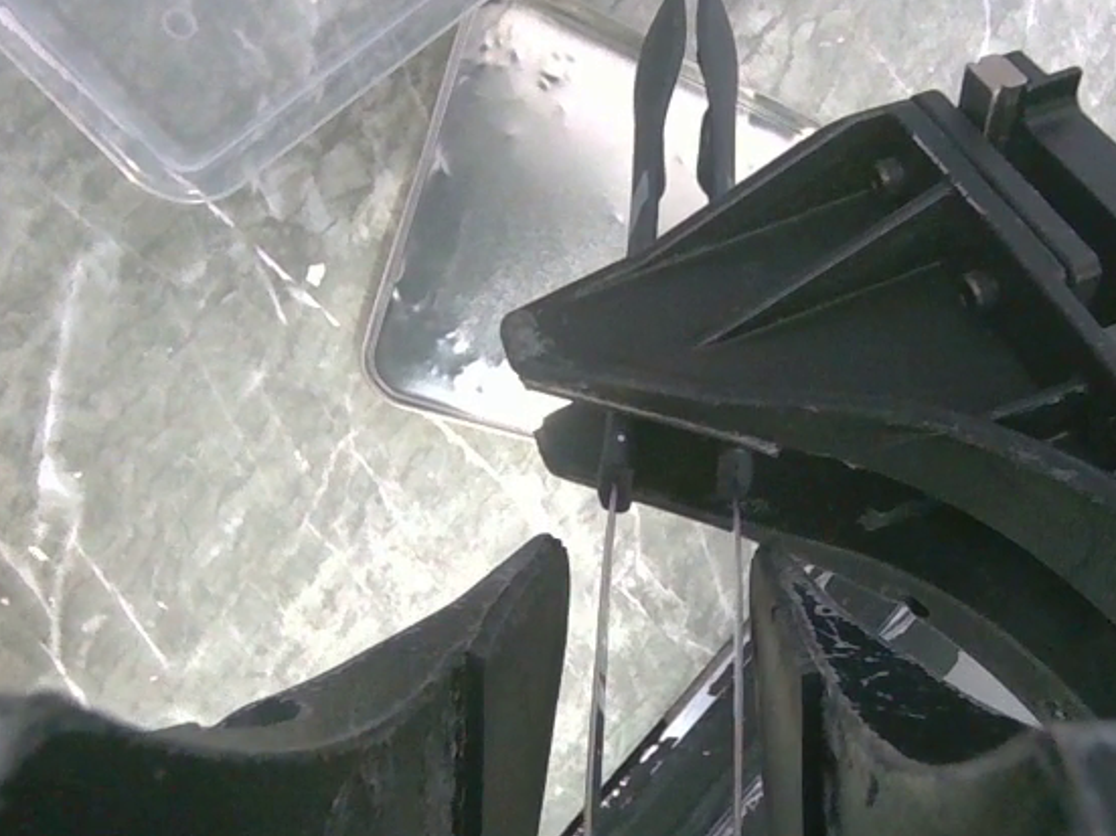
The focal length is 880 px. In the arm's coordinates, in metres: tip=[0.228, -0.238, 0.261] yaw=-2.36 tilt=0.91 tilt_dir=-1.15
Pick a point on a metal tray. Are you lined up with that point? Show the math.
Metal tray: at (513, 227)
Where the gripper would land if lowered straight down: (442, 459)
Offset right in the picture ≈ 0.029 m
Offset up in the picture ≈ 0.101 m
Picture right, in the arm's axes = (cos(yaw), sin(yaw)) = (cos(-2.36), sin(-2.36)) = (-0.710, -0.704)
Picture up, in the arm's axes = (-sin(yaw), cos(yaw)) = (0.704, -0.710)
Move = offset right · picture right + offset up · picture up = 0.029 · (-0.710, -0.704) + 0.101 · (0.704, -0.710) = (0.051, -0.092) m
Target = tip + move = (0.228, -0.238) + (0.051, -0.092) = (0.279, -0.330) m
Distance to move = √(0.051² + (-0.092)²) = 0.105 m
Lined up (within 0.02 m)? 0.105 ≥ 0.02, so no
